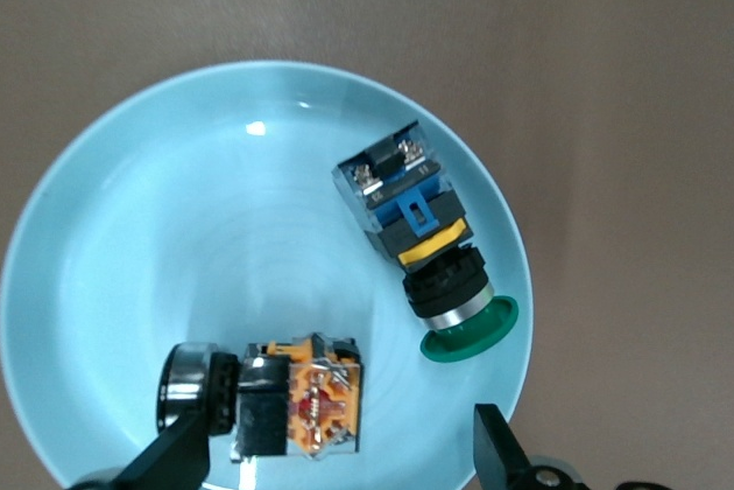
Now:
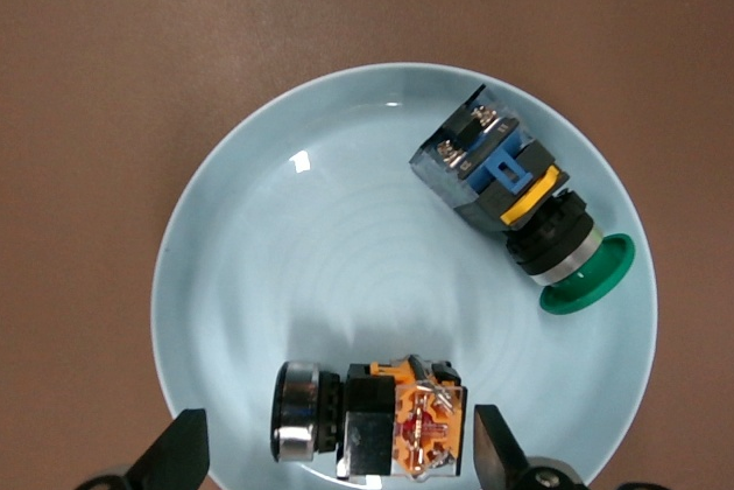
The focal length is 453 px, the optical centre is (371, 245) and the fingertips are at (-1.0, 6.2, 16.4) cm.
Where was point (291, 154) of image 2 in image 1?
[213, 129]
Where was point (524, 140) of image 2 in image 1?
[442, 187]
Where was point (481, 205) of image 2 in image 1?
[383, 239]
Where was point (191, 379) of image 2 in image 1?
[45, 353]
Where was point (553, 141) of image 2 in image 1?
[471, 196]
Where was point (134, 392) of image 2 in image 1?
out of view
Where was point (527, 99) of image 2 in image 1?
[460, 148]
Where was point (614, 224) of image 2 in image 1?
[506, 286]
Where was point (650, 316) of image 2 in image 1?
[517, 379]
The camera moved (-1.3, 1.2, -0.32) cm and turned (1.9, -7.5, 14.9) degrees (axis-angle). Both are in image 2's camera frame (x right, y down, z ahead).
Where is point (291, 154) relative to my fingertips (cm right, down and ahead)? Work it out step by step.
Same point in image 1: (213, 129)
Lens distortion: small
Corrected for the turn = (213, 129) rotated by (-1.9, 7.5, -14.9) degrees = (256, 184)
Shift in x = 256 - 291 = -35 px
Pixels from centre = 256 - 371 = -115 px
Depth = (focal length * move right - pixels from centre * move ahead) / shift = (453 * (-1.3) - (-115) * (-0.32)) / (-35) = (-588.9 - 36.8) / (-35) = -625.7 / (-35) = 17.9 cm
Right of the camera = (x - centre x) * depth / focal length = (291 - 371) * 17.9 / 453 = -3.2 cm
Down from the camera = (y - centre y) * depth / focal length = (154 - 245) * 17.9 / 453 = -3.6 cm
From the fingertips = (right, down, depth) - fingertips = (-3.2, -3.6, 17.9) - (-1.0, 6.2, 16.4) = (-2.2, -9.8, 1.5) cm
Would closing now pinch that exact spot? no
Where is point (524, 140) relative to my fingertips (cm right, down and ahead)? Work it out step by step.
Same point in image 1: (442, 187)
Lens distortion: small
Corrected for the turn = (442, 187) rotated by (-1.9, 7.5, -14.9) degrees = (487, 176)
Shift in x = 487 - 524 = -37 px
Pixels from centre = 487 - 371 = 116 px
Depth = (focal length * move right - pixels from centre * move ahead) / shift = (453 * (-1.3) - 116 * (-0.32)) / (-37) = (-588.9 - (-37.12)) / (-37) = -551.78 / (-37) = 14.9 cm
Right of the camera = (x - centre x) * depth / focal length = (524 - 371) * 14.9 / 453 = 5.0 cm
Down from the camera = (y - centre y) * depth / focal length = (140 - 245) * 14.9 / 453 = -3.5 cm
From the fingertips = (right, down, depth) - fingertips = (5.0, -3.5, 14.9) - (-1.0, 6.2, 16.4) = (6.0, -9.7, -1.5) cm
Would closing now pinch that exact spot? no
